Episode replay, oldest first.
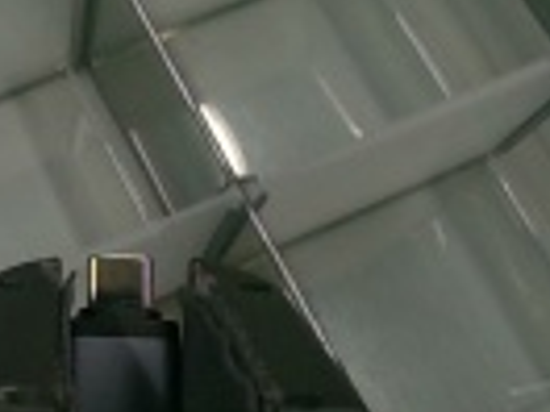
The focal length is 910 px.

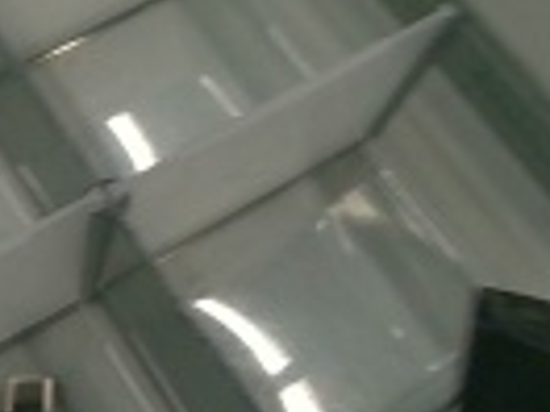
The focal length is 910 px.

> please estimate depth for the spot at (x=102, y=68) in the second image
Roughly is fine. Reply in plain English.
It's roughly 182 mm from the lens.
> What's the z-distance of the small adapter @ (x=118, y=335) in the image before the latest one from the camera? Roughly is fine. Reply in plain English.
That's 92 mm.
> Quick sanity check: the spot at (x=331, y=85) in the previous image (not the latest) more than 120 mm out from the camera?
yes
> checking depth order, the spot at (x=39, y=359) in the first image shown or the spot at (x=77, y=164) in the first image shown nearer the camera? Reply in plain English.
The spot at (x=39, y=359) in the first image shown sits closer.
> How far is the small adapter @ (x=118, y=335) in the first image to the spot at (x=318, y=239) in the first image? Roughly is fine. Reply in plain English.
roughly 85 mm
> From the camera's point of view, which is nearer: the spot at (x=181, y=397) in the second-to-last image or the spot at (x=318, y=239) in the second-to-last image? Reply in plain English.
The spot at (x=181, y=397) in the second-to-last image, I think.
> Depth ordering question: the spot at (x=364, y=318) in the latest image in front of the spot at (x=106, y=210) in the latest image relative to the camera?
no
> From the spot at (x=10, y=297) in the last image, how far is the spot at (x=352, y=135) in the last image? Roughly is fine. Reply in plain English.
About 73 mm, straight-line.
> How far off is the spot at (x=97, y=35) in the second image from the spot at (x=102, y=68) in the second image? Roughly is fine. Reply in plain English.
It's about 8 mm.
